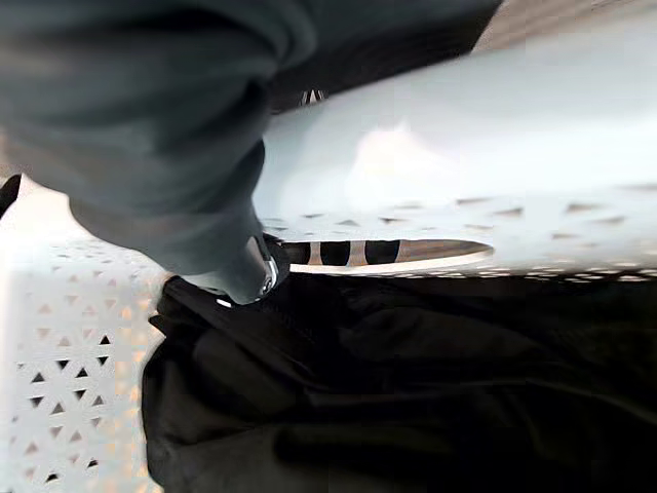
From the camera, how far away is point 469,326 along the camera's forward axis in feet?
0.520

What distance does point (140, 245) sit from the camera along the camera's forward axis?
2.69 inches

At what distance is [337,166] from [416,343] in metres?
0.127

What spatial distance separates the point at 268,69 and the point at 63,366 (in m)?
0.211

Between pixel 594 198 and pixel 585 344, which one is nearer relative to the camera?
pixel 594 198

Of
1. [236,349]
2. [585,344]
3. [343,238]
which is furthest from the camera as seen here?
[236,349]

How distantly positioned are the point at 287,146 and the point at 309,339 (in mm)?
127

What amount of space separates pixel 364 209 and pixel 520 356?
0.410 ft

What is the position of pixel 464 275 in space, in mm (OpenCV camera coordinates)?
(74, 7, 159)

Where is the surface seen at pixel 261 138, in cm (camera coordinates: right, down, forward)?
(-1.0, -2.5, 6.5)

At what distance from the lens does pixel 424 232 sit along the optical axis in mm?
82

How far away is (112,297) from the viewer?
0.663 ft

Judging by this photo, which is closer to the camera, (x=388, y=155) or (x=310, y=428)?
(x=388, y=155)

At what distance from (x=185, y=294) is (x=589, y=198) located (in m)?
0.200

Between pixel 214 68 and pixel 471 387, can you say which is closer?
pixel 214 68

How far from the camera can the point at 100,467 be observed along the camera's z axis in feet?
0.628

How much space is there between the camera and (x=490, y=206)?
0.202ft

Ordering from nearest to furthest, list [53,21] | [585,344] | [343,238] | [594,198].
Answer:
[53,21], [594,198], [343,238], [585,344]

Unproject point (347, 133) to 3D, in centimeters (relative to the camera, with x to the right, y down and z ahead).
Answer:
(0.7, -2.5, 6.4)

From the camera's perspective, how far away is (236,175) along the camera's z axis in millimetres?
65

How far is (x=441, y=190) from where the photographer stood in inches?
2.31

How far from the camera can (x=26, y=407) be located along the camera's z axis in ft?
0.597

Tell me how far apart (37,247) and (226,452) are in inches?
5.48
